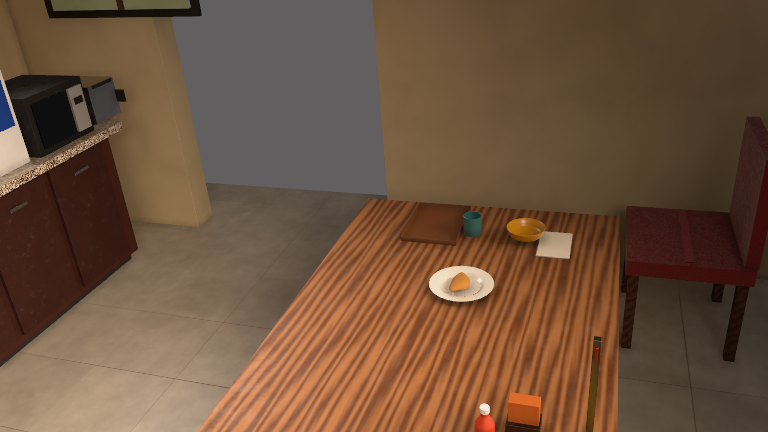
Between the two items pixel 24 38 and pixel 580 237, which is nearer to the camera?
pixel 580 237

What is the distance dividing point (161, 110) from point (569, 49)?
273.5 cm

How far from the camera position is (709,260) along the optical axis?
3.191m

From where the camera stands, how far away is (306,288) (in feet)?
9.178

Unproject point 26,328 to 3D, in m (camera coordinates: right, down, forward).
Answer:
(-2.003, 0.630, 3.799)

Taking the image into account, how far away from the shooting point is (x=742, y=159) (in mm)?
3345

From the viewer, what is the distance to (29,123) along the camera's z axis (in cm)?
368.8

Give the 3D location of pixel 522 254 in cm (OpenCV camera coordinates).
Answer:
(59.6, 16.6, 291.6)

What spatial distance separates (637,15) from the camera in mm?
3502

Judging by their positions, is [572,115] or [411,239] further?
[572,115]

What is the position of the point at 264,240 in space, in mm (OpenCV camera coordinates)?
(-846, 173, 4801)

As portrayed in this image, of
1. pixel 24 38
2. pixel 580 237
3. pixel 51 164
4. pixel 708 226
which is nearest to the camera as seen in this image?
pixel 580 237

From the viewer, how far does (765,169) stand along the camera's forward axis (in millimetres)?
2879

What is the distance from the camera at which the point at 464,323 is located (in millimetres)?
2508

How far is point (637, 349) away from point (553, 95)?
144.7 centimetres

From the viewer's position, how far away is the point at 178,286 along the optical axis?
14.211 feet

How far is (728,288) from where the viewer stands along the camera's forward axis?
3.887 meters

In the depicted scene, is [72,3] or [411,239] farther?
[72,3]

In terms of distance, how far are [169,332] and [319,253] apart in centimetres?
113.1

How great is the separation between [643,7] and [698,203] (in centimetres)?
116.0

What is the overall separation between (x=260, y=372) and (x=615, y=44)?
2534mm

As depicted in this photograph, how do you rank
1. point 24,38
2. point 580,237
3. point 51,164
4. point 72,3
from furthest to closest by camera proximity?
point 24,38 → point 72,3 → point 51,164 → point 580,237

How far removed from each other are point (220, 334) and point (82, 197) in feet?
4.066
